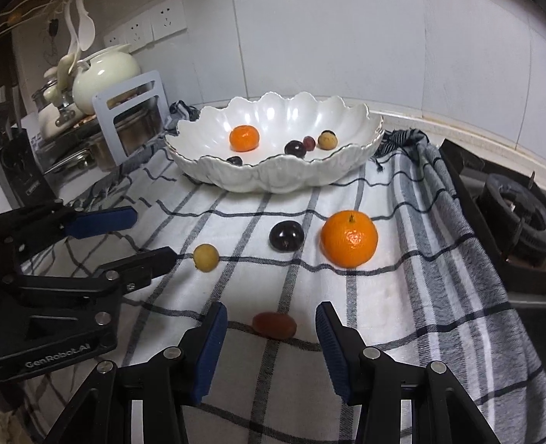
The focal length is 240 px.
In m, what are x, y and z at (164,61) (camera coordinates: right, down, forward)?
(-0.235, -0.361, 0.397)

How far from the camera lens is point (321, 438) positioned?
0.295ft

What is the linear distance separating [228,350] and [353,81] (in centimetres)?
43.7

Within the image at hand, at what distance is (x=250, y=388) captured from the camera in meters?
0.119

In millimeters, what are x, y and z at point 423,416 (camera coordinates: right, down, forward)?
(47, 58, 43)

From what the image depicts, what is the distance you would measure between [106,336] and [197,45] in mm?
507

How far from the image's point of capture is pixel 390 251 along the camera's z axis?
0.616 feet

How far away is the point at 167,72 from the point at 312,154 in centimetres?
38.9

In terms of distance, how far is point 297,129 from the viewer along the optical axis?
1.245 ft

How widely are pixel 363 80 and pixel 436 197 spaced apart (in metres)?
0.275

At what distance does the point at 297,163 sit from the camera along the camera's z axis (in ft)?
0.621

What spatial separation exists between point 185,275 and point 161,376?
138mm

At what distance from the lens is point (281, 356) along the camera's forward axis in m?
0.134

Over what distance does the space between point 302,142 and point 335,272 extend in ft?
0.707

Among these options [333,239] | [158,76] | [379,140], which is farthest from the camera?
[158,76]

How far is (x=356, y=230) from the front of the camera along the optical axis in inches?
6.59

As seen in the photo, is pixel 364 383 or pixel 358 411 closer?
pixel 364 383

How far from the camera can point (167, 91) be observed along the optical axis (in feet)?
1.476

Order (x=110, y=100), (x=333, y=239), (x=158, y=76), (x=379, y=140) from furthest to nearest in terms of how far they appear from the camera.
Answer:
(x=158, y=76)
(x=110, y=100)
(x=379, y=140)
(x=333, y=239)

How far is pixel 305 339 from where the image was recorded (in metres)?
0.141

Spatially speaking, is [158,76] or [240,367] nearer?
[240,367]

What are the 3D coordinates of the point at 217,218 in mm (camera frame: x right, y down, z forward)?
(-57, -4, 243)

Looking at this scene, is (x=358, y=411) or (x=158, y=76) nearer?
(x=358, y=411)
